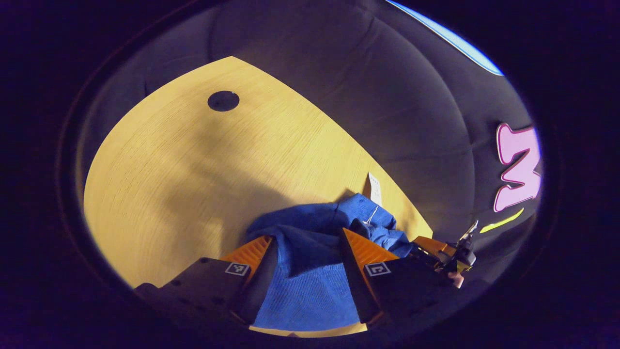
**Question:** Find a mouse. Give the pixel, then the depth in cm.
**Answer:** mouse not found

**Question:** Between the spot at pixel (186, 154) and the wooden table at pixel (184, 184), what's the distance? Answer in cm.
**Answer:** approximately 5 cm

